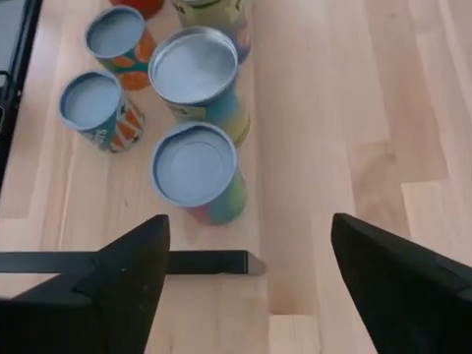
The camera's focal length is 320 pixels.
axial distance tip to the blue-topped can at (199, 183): 12 cm
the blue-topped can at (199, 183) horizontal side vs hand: left
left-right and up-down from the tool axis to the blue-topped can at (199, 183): 3 cm to the left / 3 cm down
